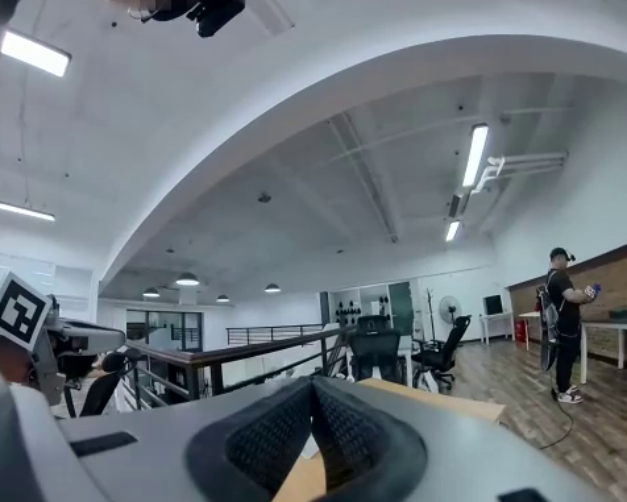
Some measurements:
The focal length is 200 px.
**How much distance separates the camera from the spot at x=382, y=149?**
Depth: 276.2 centimetres.

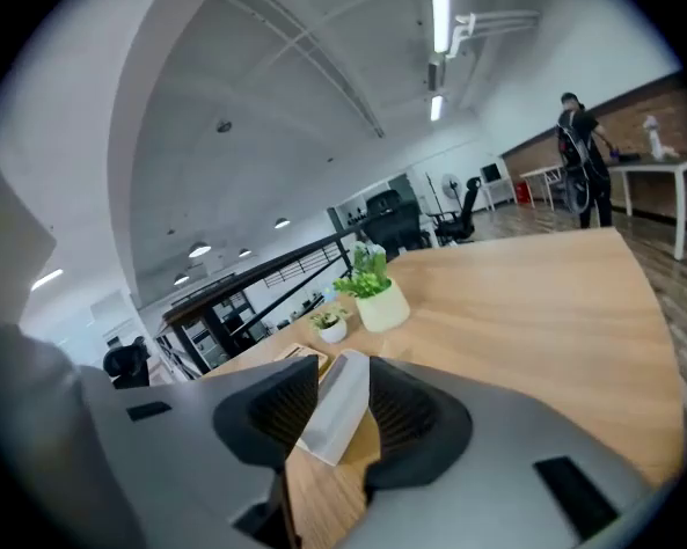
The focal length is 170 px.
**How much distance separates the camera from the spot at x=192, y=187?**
Depth: 286.2 centimetres.

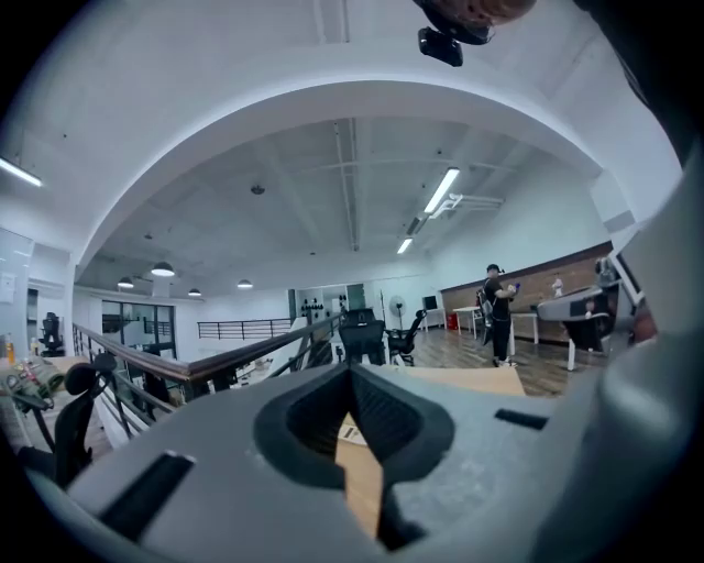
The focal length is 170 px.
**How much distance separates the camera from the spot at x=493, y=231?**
Depth: 289.1 centimetres.

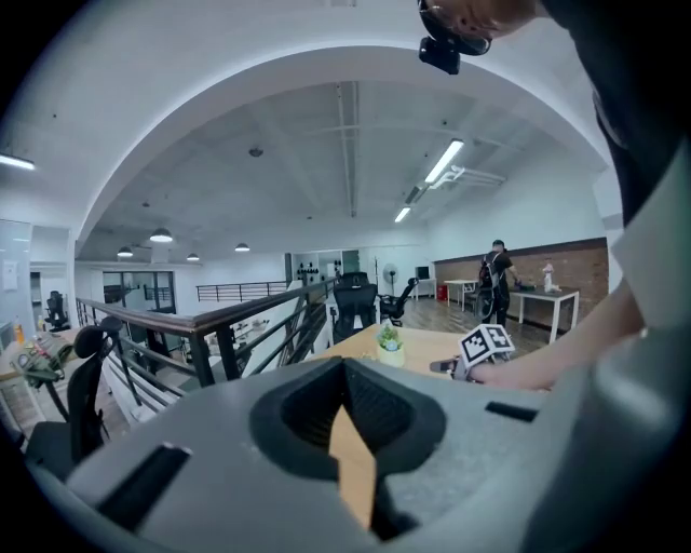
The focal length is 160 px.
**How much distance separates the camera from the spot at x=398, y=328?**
Depth: 102.7 centimetres.

